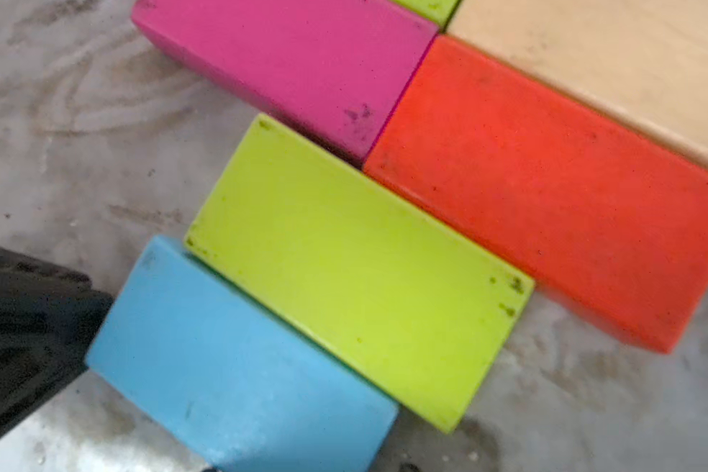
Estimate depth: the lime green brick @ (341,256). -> about 9.1cm
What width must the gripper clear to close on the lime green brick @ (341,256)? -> about 2.9cm
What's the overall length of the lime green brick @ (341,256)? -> about 5.9cm
